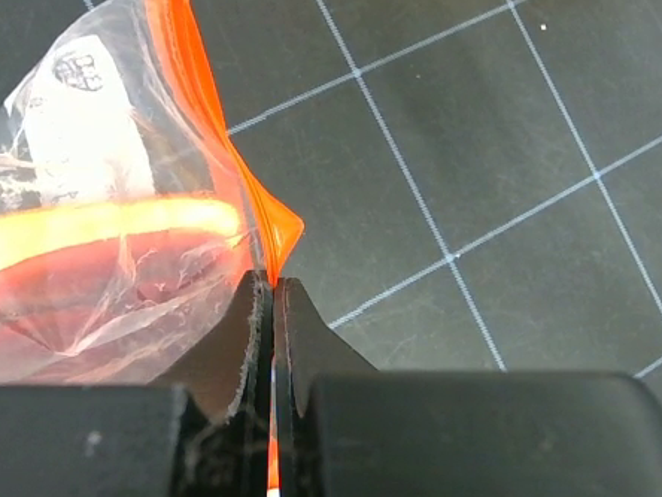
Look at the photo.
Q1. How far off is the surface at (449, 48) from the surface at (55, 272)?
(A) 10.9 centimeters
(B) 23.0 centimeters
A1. (B)

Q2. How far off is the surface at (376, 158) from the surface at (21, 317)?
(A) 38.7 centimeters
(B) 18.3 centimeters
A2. (B)

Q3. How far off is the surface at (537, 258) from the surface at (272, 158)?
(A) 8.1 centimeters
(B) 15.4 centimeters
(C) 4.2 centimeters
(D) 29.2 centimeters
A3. (B)

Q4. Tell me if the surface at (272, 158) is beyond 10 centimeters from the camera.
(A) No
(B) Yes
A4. (B)

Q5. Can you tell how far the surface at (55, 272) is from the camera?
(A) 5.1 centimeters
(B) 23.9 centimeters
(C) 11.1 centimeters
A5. (B)

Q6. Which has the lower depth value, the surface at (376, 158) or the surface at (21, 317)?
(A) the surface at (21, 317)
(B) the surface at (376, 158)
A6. (A)

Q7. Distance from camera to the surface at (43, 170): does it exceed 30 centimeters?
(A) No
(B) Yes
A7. (A)

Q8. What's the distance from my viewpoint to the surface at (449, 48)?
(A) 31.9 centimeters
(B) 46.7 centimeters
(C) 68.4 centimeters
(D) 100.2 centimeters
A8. (A)

